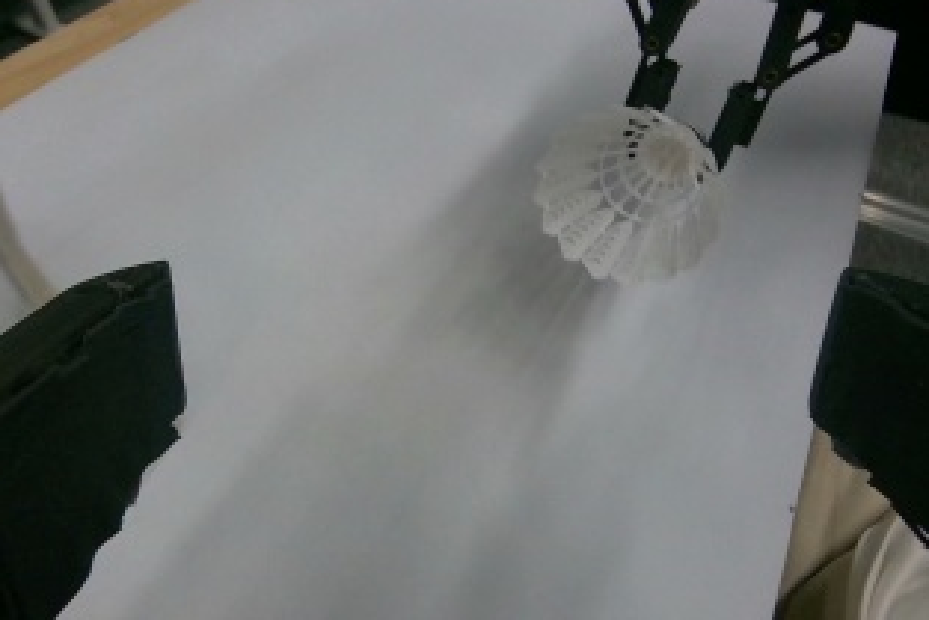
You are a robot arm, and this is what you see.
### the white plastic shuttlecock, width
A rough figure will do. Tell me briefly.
The real width of the white plastic shuttlecock is roughly 63 mm.

